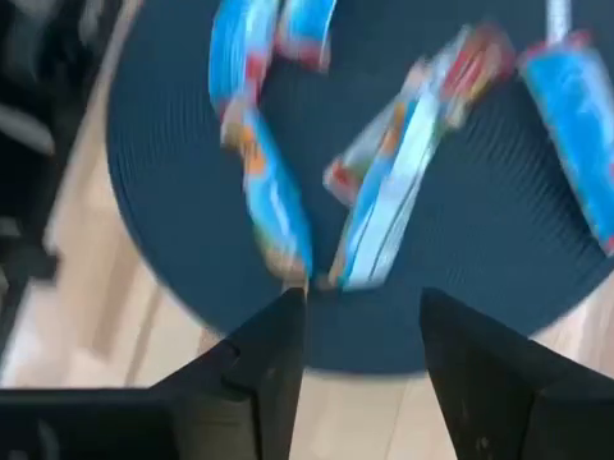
A string stretched from point x=589, y=74 to point x=53, y=24 would measure 33.3 centimetres.
For point x=589, y=74 versus point x=53, y=24, closer to the camera is point x=589, y=74.
Measured from the camera, point x=165, y=152 is 30.1 centimetres away.
The Euclidean distance from point x=339, y=279 to point x=165, y=152 measures 16.1 centimetres.
Of point x=4, y=243 and point x=389, y=225, the one nearer the lens is point x=389, y=225.
Of the pair point x=339, y=279 and point x=125, y=147, the one farther out is point x=125, y=147.
